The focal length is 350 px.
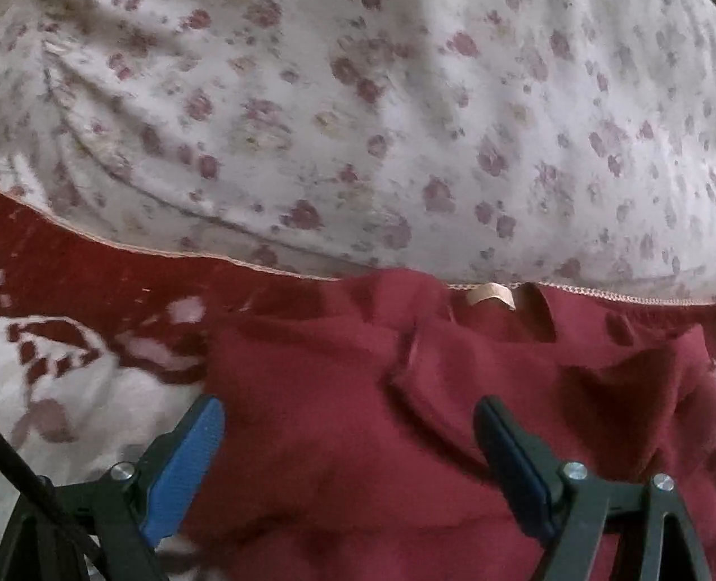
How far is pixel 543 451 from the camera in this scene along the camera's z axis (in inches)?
3.03

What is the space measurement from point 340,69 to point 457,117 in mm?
106

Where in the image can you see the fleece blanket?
(45, 376)

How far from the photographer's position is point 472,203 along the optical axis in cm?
27.7

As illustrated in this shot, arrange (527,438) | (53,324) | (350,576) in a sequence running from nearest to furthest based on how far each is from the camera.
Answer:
(527,438) → (350,576) → (53,324)

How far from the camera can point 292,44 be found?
0.246m

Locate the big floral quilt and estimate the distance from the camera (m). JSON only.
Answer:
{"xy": [354, 95], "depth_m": 0.254}

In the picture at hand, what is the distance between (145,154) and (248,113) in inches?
4.11

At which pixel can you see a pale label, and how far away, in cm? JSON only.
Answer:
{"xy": [491, 294], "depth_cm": 27.2}

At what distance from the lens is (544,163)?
0.266 m

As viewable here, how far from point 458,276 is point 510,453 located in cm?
23.3

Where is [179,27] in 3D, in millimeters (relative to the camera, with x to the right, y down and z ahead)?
(-174, -266, 236)

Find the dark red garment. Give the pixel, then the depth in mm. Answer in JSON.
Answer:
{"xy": [411, 432], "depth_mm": 165}

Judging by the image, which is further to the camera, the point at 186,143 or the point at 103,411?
the point at 186,143

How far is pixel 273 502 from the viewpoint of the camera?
0.124 m

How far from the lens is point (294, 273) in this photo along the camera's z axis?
30.5cm

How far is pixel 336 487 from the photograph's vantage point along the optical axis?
134mm

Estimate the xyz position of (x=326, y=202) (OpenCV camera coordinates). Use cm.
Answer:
(-2.6, -7.2, 27.6)

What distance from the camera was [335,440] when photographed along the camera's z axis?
0.155m

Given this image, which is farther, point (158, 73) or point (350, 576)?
point (158, 73)

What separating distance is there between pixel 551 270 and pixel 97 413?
389mm
